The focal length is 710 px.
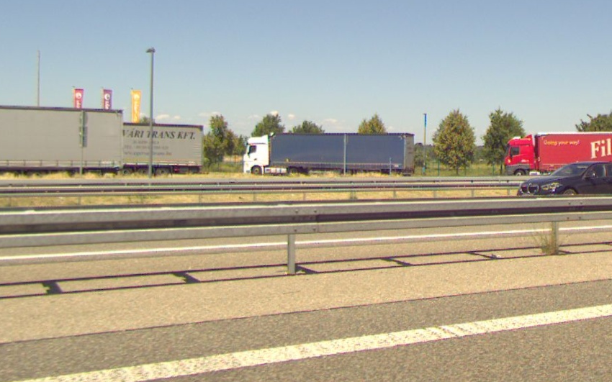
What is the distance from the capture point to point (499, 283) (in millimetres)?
7005

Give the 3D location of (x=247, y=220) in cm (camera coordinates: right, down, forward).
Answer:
(-59, 29, 770)

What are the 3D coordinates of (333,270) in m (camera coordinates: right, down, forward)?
(0.32, 0.84, 7.97)

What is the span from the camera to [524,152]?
60.0m

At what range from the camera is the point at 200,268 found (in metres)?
8.18

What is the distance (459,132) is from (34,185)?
54249 mm

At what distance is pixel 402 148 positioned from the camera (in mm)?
63078

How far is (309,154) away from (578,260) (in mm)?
58557

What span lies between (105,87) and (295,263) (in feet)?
235

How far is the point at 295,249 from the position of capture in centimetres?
972

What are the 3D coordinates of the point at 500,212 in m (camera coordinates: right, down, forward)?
(2.51, 0.28, 8.95)

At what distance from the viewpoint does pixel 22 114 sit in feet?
131

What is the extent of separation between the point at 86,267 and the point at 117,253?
128cm

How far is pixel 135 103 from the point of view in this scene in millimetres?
76129

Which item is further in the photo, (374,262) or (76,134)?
(76,134)

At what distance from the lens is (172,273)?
814 centimetres

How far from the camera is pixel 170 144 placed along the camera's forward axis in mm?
55552

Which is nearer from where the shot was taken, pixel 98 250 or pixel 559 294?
pixel 559 294

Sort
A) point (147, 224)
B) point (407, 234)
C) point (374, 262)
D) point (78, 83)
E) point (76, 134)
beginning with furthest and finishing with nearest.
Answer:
point (78, 83)
point (76, 134)
point (407, 234)
point (374, 262)
point (147, 224)

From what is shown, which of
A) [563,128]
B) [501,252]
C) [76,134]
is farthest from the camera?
[563,128]

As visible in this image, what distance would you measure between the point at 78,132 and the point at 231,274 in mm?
23186

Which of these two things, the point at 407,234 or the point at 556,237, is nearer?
the point at 556,237

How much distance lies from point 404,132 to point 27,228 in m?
57.9
